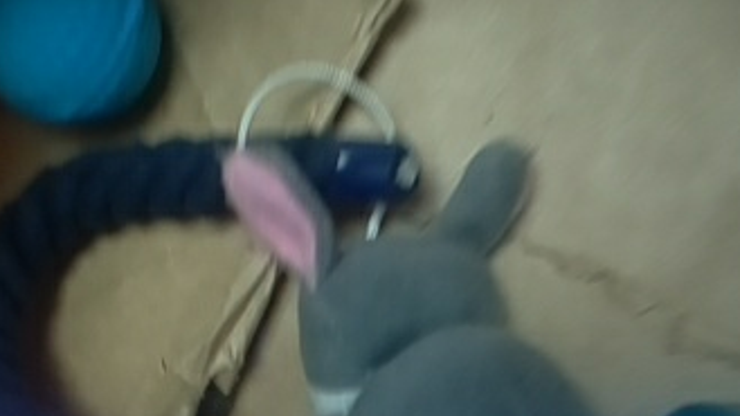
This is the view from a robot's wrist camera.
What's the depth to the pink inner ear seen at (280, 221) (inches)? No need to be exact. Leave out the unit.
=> 5
